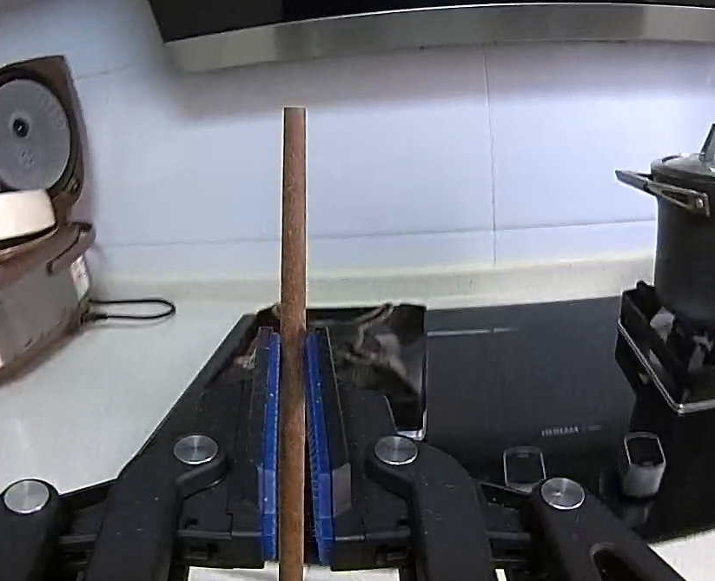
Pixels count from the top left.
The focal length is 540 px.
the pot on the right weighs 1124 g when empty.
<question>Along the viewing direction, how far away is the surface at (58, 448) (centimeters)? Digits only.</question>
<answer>48.3</answer>
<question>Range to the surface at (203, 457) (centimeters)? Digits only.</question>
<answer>7.9</answer>
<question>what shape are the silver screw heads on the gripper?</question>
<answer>round</answer>
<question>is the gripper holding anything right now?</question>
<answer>yes, it's holding a long brown wooden stick between its blue pads.</answer>
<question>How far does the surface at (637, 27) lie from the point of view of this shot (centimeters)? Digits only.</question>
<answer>58.6</answer>
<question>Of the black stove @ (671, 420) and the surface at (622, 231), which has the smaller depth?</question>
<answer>black stove @ (671, 420)</answer>
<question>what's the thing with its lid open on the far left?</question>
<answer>a rice cooker</answer>
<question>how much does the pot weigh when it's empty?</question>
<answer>1124 g</answer>
